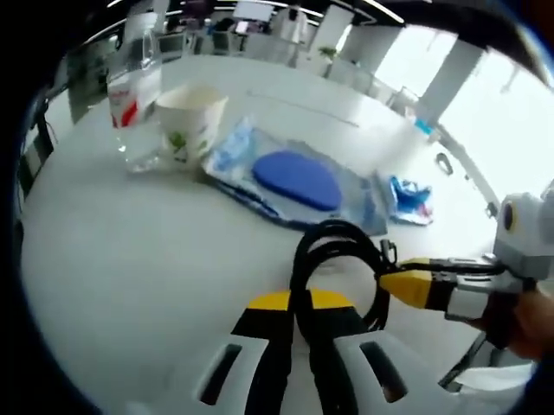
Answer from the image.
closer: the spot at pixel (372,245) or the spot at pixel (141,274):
The spot at pixel (141,274)
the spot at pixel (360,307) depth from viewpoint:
15.4 centimetres
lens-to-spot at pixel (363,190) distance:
23.6 centimetres
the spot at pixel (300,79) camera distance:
59.6 centimetres
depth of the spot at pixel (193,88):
14.9 centimetres
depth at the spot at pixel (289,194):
19.9 centimetres
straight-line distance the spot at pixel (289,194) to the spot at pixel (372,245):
10.1 centimetres
